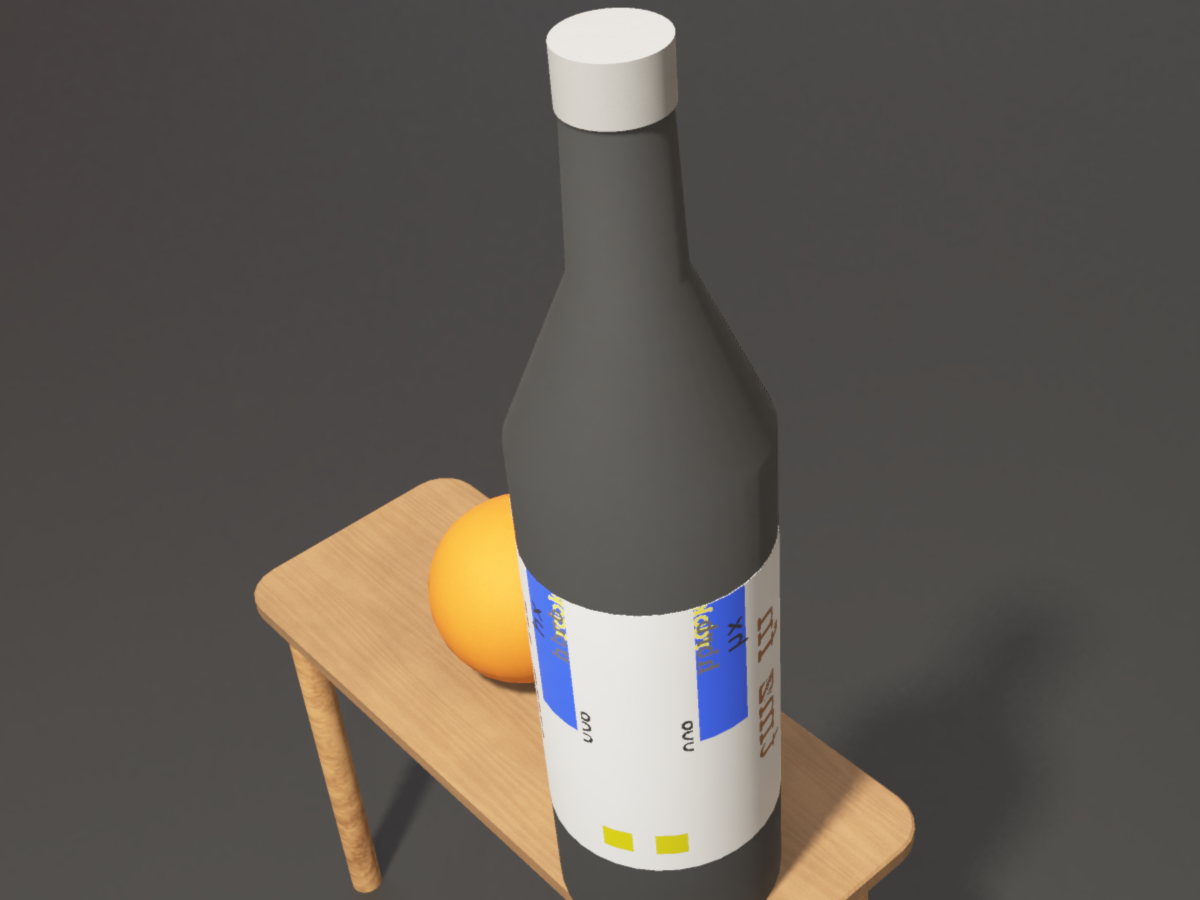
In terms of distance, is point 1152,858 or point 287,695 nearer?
point 1152,858

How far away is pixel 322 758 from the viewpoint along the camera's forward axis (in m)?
0.737

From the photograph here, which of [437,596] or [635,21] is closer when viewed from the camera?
[635,21]

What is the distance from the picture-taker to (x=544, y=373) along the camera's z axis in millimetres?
436

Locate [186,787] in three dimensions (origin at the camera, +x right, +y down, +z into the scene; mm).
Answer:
(-210, 172, 853)

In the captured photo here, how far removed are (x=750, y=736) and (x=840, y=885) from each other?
0.093 metres

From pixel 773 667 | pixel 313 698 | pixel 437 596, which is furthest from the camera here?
pixel 313 698

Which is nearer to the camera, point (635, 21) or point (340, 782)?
point (635, 21)

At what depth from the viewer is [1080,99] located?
53.33 inches

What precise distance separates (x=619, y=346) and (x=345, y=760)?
37.7 centimetres

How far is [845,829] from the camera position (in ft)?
1.901

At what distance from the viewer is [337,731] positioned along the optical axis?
0.727 m

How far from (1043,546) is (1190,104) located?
1.819ft

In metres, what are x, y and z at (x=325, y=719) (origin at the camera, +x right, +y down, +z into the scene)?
(-0.118, 0.116, 0.720)

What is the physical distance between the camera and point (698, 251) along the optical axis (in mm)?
1217

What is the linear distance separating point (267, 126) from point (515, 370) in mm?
438

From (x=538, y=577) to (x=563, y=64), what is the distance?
0.149 meters

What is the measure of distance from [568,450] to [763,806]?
0.158 meters

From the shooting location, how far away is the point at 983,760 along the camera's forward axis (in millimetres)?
829

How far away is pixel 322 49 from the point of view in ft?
5.031

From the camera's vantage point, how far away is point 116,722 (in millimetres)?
892

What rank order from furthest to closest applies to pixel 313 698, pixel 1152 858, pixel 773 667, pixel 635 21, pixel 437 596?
pixel 1152 858 > pixel 313 698 > pixel 437 596 > pixel 773 667 > pixel 635 21

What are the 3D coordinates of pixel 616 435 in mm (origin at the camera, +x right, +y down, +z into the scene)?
(4, -4, 427)
